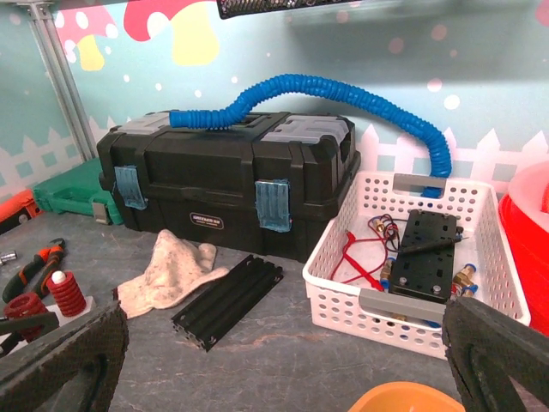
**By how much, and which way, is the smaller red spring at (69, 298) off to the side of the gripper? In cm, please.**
25.4 centimeters to the left.

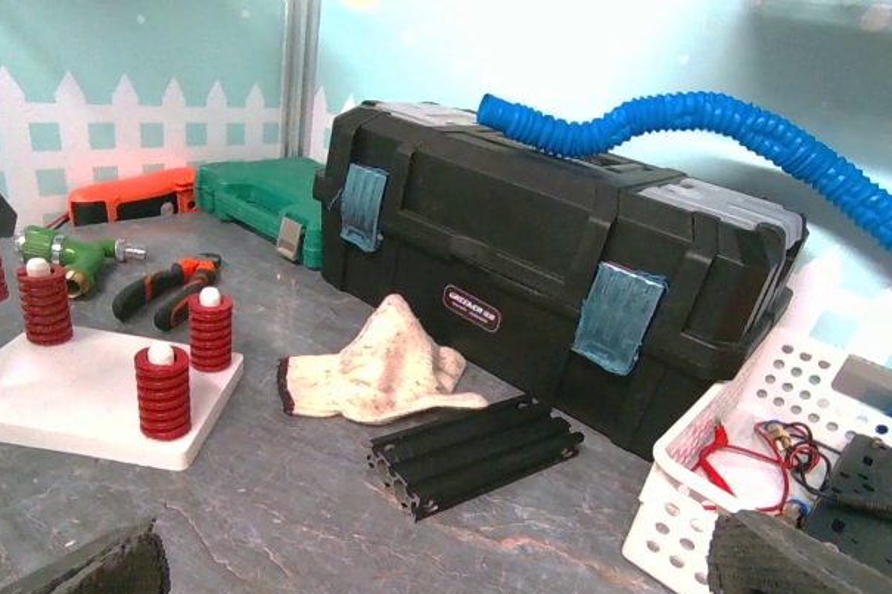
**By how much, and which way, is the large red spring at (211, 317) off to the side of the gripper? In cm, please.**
14.6 centimeters to the left.

